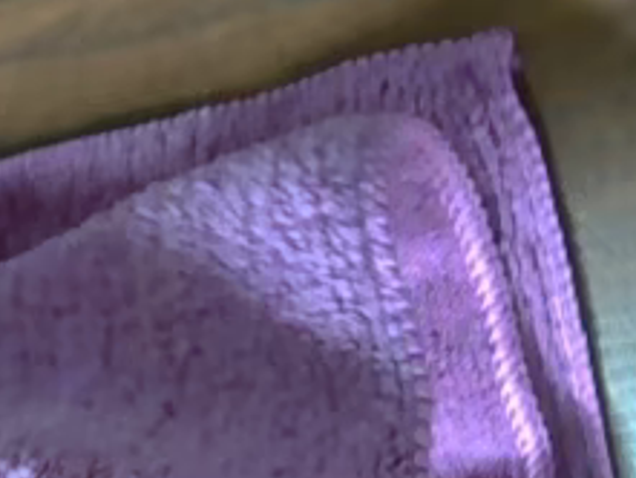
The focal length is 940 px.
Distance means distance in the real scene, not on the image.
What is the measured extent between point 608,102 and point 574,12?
1.5cm

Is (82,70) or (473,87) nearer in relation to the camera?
(473,87)

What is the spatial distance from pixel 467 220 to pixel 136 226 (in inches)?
2.23

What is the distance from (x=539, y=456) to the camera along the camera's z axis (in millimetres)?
153

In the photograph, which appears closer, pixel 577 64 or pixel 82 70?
pixel 577 64

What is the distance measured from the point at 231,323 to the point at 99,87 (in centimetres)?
6.1

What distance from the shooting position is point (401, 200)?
5.63 inches

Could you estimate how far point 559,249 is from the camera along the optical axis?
0.494ft

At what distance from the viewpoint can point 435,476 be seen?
6.26 inches

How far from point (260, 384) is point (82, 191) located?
0.210ft

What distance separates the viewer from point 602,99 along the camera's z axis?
145mm

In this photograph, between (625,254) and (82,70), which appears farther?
(82,70)

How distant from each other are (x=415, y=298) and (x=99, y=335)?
0.189ft

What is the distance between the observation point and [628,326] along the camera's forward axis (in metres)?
0.150

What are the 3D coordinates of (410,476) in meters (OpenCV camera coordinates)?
(0.013, 0.034, 0.131)

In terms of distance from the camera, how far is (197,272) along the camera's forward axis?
15.6cm

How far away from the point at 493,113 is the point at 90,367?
8.1cm

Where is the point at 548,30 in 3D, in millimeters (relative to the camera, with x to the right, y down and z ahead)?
(36, -32, 147)

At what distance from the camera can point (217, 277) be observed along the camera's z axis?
15.5 centimetres

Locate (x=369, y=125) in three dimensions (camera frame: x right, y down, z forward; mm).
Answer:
(9, -18, 148)

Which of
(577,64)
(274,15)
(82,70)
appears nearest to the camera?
(577,64)

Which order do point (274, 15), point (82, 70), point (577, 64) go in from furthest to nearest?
1. point (82, 70)
2. point (274, 15)
3. point (577, 64)

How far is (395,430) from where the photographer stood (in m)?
0.137
